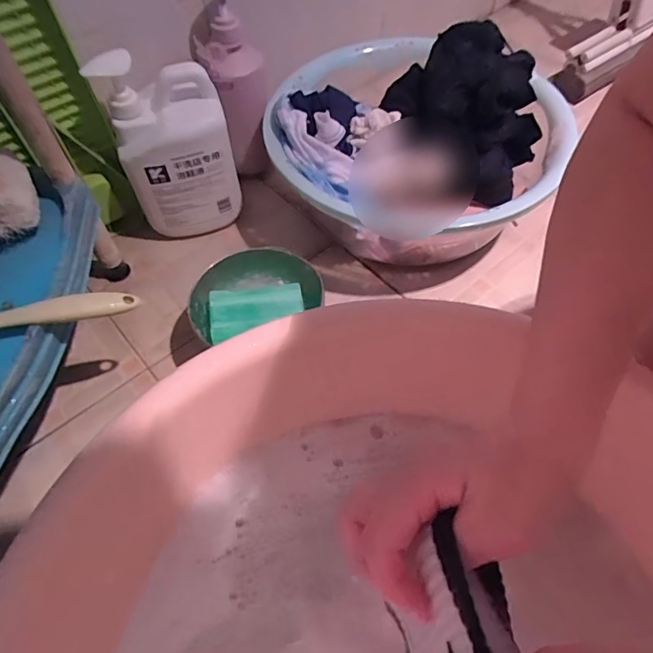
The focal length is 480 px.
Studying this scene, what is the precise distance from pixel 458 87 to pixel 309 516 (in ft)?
1.640

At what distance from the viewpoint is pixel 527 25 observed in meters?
0.985

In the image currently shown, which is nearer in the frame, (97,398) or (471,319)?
(471,319)

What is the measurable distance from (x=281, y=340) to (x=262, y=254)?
0.210m

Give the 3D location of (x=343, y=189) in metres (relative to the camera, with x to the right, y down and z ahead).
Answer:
(0.022, -0.169, 0.592)

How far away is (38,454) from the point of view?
0.519m

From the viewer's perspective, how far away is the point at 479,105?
560 millimetres

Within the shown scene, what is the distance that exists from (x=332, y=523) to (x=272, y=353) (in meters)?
0.155

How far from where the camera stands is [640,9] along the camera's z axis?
2.577ft

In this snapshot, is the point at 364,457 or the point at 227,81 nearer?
the point at 364,457

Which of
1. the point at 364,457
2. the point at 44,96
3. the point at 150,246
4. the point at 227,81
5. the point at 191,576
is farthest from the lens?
the point at 150,246

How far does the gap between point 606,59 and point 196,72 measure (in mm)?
667

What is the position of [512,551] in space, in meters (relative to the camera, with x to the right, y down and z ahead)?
(0.080, 0.097, 0.207)

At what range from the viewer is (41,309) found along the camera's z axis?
1.402 feet

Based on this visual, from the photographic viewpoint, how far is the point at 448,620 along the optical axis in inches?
7.85

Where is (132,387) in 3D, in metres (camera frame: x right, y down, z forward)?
(-0.227, 0.071, 0.560)

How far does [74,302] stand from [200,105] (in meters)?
0.293

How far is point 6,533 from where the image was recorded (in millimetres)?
481

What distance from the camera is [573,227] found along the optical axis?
0.293 meters

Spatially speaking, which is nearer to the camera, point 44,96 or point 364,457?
point 364,457

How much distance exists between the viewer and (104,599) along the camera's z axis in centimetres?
34.3

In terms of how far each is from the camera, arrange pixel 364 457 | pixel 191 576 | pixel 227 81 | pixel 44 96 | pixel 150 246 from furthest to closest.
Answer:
pixel 150 246 > pixel 227 81 > pixel 44 96 > pixel 364 457 > pixel 191 576

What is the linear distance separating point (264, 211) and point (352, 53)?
0.268 m
